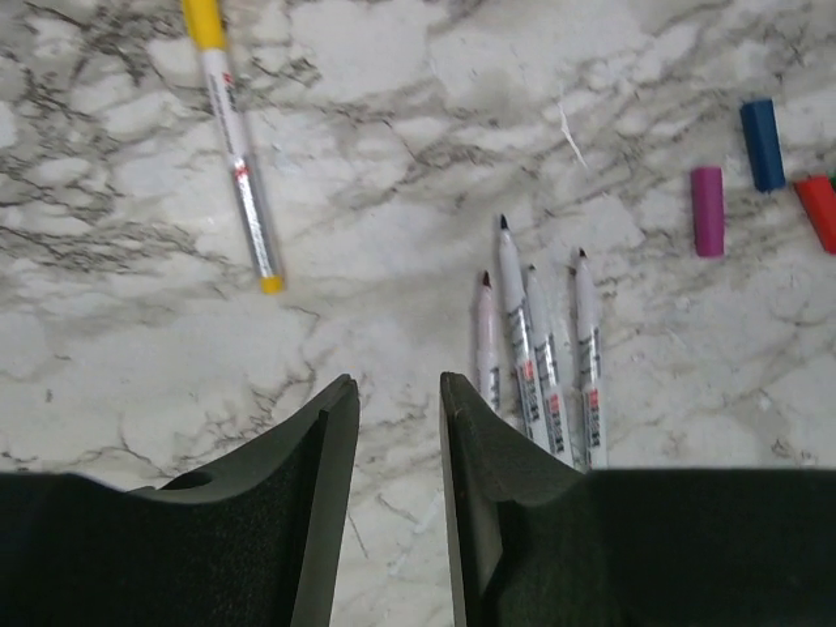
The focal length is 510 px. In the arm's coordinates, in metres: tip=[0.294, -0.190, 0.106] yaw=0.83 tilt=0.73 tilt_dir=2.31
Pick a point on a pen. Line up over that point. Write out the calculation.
Pen: at (210, 45)
Where the gripper would land: (389, 331)
Error right in the picture ~ -0.070 m
Error up in the picture ~ 0.119 m
Picture right, in the arm's axes = (cos(yaw), sin(yaw)) = (cos(0.83), sin(0.83)) = (0.675, 0.738)
Picture up, in the arm's axes = (-sin(yaw), cos(yaw)) = (-0.738, 0.675)
Move = error right * picture right + error up * picture up = -0.070 * (0.675, 0.738) + 0.119 * (-0.738, 0.675) = (-0.135, 0.029) m
New position = tip + move = (0.294, -0.190) + (-0.135, 0.029) = (0.159, -0.161) m
Length of the move = sqrt((-0.135)**2 + 0.029**2) = 0.138 m
Lined up to begin with (within 0.02 m)? 0.138 >= 0.02, so no
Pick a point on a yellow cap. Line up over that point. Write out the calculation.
Yellow cap: at (204, 20)
Where the gripper would land: (389, 331)
Error right in the picture ~ -0.072 m
Error up in the picture ~ 0.128 m
Picture right, in the arm's axes = (cos(yaw), sin(yaw)) = (cos(0.83), sin(0.83)) = (0.675, 0.738)
Picture up, in the arm's axes = (-sin(yaw), cos(yaw)) = (-0.738, 0.675)
Move = error right * picture right + error up * picture up = -0.072 * (0.675, 0.738) + 0.128 * (-0.738, 0.675) = (-0.143, 0.033) m
New position = tip + move = (0.294, -0.190) + (-0.143, 0.033) = (0.151, -0.157) m
Length of the move = sqrt((-0.143)**2 + 0.033**2) = 0.147 m
Lined up to begin with (within 0.02 m)? 0.147 >= 0.02, so no
